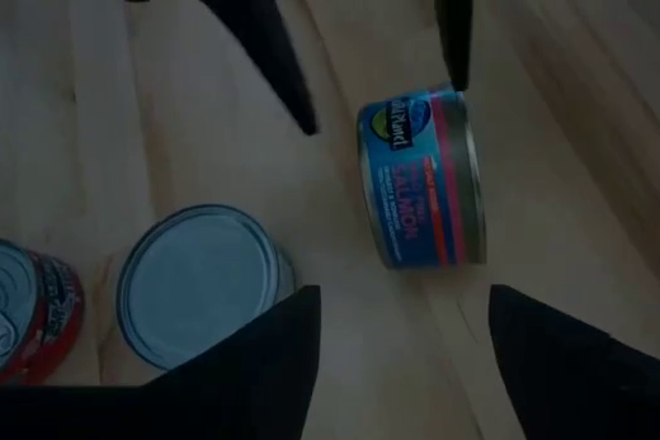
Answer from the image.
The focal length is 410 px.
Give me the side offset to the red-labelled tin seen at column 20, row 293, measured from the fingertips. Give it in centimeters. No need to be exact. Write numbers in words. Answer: Left: nineteen centimetres.
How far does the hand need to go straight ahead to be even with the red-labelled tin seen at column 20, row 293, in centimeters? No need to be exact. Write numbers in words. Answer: Nine centimetres.
